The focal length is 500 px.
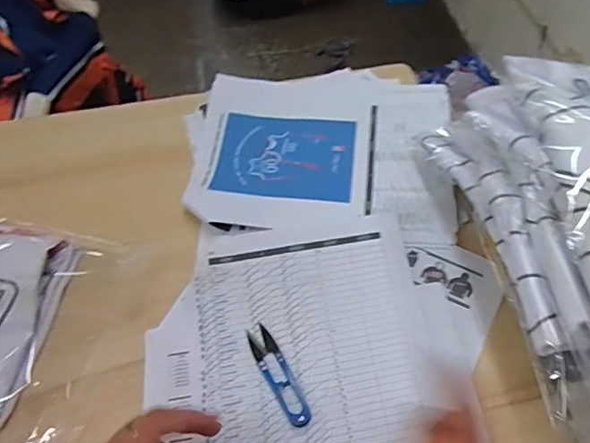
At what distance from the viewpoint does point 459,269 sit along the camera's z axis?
47.1 centimetres

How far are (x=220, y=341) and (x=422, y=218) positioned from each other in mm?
236

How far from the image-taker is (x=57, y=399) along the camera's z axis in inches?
17.78

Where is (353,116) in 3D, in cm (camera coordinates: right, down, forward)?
(7.3, -12.2, 60.7)

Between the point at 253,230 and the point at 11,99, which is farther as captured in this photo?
the point at 11,99

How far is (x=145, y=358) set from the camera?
0.467 meters

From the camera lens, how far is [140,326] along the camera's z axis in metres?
0.490

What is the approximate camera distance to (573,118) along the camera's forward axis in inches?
13.48

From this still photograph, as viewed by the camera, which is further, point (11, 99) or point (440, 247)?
point (11, 99)

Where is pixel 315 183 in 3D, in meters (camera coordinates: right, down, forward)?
(0.026, -0.039, 0.555)

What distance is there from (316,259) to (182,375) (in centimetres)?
16.1

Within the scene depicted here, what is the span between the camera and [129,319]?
0.491 meters

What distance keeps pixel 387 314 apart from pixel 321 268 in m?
0.081

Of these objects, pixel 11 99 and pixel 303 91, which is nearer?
pixel 303 91

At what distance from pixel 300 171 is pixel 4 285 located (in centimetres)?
29.4

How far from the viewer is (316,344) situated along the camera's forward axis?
1.477 ft

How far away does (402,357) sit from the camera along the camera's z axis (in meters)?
0.429

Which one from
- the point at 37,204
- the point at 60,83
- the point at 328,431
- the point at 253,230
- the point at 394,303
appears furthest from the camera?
the point at 60,83

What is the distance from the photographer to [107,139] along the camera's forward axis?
642 mm

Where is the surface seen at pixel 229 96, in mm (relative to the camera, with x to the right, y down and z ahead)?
(-70, -143, 633)

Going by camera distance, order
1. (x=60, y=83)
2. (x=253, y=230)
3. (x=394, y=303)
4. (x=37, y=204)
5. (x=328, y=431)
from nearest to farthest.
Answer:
1. (x=328, y=431)
2. (x=394, y=303)
3. (x=253, y=230)
4. (x=37, y=204)
5. (x=60, y=83)

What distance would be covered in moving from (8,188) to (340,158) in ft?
1.155

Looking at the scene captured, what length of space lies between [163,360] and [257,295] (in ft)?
0.329
